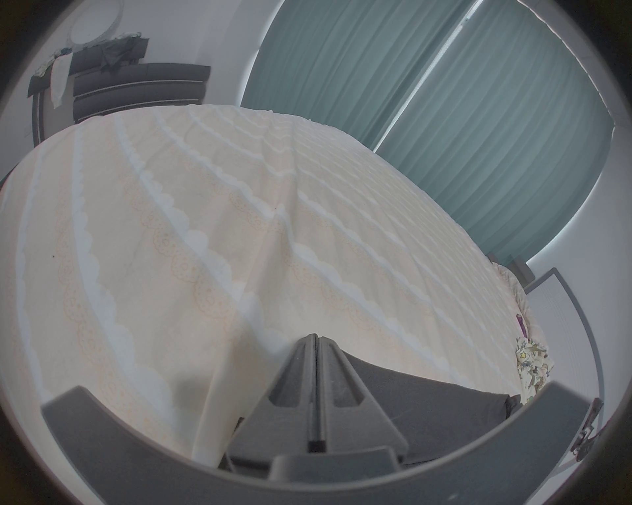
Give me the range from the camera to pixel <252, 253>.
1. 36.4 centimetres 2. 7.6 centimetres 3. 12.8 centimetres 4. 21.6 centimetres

3. 12.8 centimetres

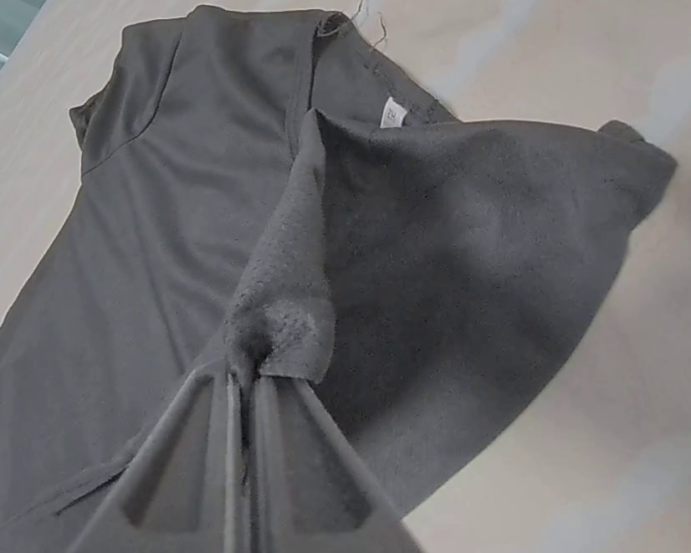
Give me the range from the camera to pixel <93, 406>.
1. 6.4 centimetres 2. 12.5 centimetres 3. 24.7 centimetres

3. 24.7 centimetres

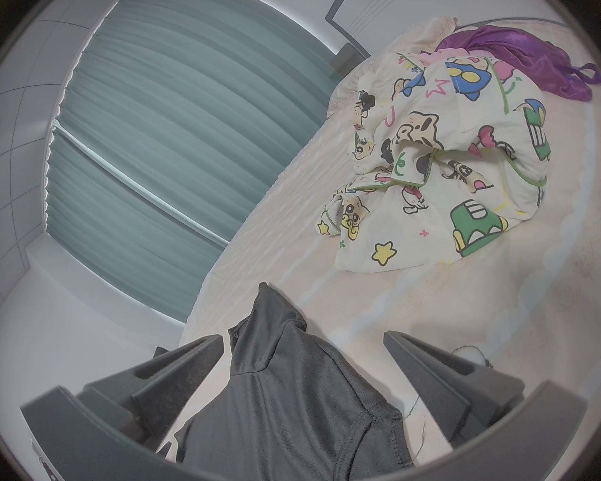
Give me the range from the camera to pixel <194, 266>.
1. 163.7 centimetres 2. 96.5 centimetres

1. 163.7 centimetres

